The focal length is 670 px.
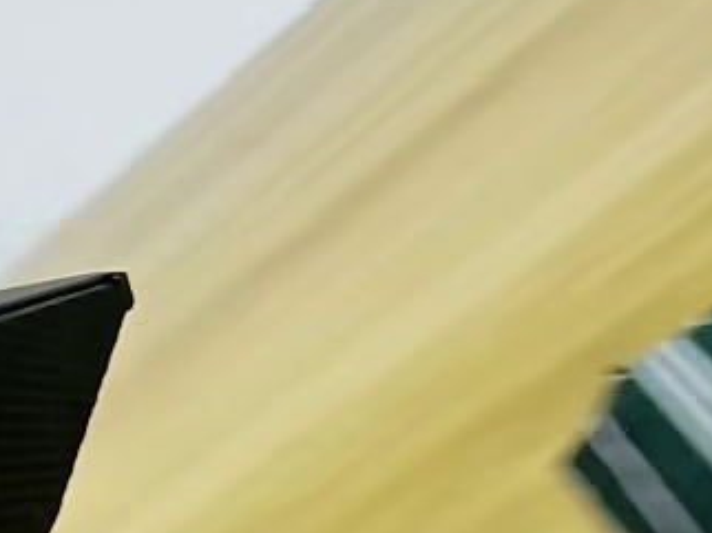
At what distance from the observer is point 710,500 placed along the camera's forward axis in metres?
0.12

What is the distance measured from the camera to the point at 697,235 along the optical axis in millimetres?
171

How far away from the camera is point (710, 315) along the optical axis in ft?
0.50

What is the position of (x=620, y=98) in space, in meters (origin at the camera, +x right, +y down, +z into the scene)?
(0.097, -0.061, 0.233)

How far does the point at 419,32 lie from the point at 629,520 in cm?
36.0

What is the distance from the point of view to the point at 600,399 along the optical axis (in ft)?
0.52

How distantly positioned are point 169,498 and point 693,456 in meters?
0.20

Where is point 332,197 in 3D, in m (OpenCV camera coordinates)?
(-0.012, -0.037, 0.355)

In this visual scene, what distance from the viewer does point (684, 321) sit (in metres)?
0.16

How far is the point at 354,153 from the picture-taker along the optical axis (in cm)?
37.3

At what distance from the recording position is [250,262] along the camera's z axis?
0.37 metres

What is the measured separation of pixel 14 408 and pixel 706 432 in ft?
0.40

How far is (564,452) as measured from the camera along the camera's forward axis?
0.16 meters

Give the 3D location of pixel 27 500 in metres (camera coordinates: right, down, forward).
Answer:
(-0.036, 0.025, 0.079)

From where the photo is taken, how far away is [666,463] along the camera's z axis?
0.14 meters
